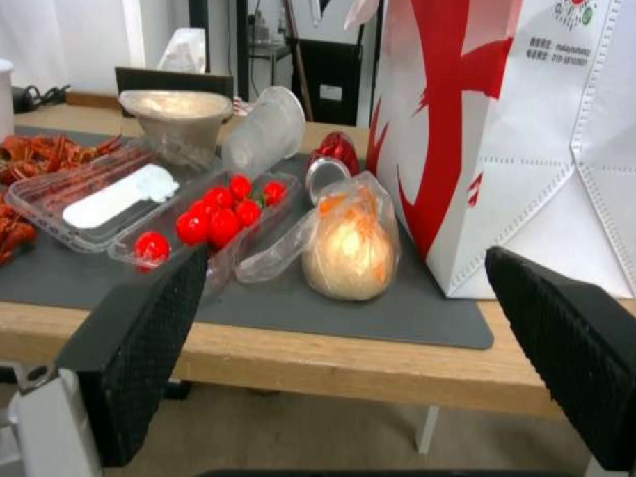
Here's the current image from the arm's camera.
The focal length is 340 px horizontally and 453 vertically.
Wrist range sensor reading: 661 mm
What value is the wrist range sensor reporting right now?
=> 661 mm
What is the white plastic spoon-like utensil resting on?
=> It is resting on a clear plastic container.
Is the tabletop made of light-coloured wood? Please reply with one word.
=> Yes
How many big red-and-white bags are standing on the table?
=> There is one big red-and-white bag.
Range to the surface at (431,85) in millimeters?
=> The camera is 309mm from the surface at (431,85).
